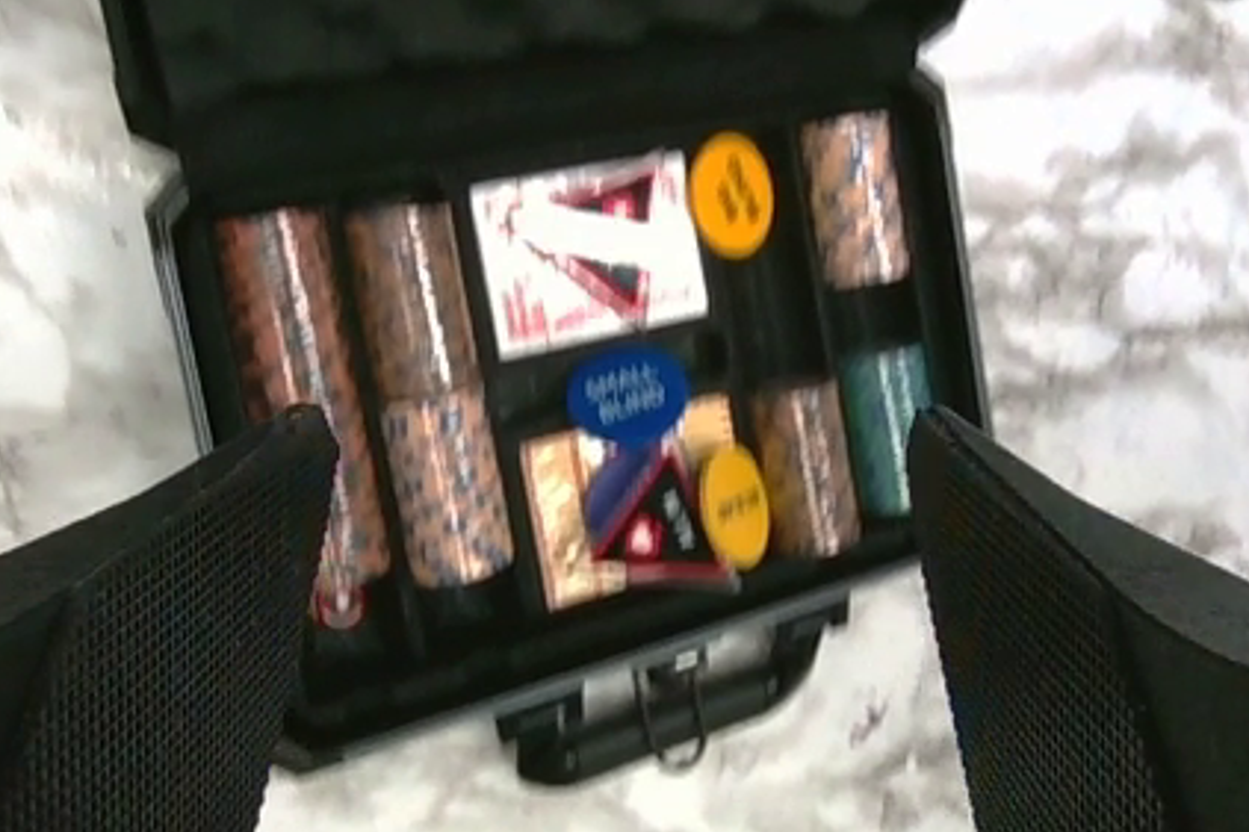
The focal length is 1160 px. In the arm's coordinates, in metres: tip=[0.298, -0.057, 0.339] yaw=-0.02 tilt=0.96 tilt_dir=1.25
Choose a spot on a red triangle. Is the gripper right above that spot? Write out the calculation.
Red triangle: pixel (656, 514)
Where the gripper would land: (331, 358)
Offset right in the image ≈ 0.126 m
Offset up in the image ≈ -0.063 m
Image right, in the arm's axes = (cos(yaw), sin(yaw)) = (cos(-0.02), sin(-0.02)) = (1.000, -0.020)
Image up, in the arm's axes = (-sin(yaw), cos(yaw)) = (0.020, 1.000)
Move = offset right × image right + offset up × image up = 0.126 × (1.000, -0.020) + (-0.063) × (0.020, 1.000) = (0.125, -0.066) m
New position = tip + move = (0.298, -0.057) + (0.125, -0.066) = (0.423, -0.123) m
Length of the move = √(0.125² + (-0.066)²) = 0.141 m
Lined up (within 0.02 m)? 0.141 ≥ 0.02, so no
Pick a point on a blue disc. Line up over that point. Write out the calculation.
Blue disc: pixel (627, 393)
Where the gripper would land: (331, 358)
Offset right in the image ≈ 0.117 m
Offset up in the image ≈ -0.016 m
Image right, in the arm's axes = (cos(yaw), sin(yaw)) = (cos(-0.02), sin(-0.02)) = (1.000, -0.020)
Image up, in the arm's axes = (-sin(yaw), cos(yaw)) = (0.020, 1.000)
Move = offset right × image right + offset up × image up = 0.117 × (1.000, -0.020) + (-0.016) × (0.020, 1.000) = (0.117, -0.018) m
New position = tip + move = (0.298, -0.057) + (0.117, -0.018) = (0.415, -0.075) m
Length of the move = √(0.117² + (-0.018)²) = 0.118 m
Already lined up (within 0.02 m)? 0.118 ≥ 0.02, so no
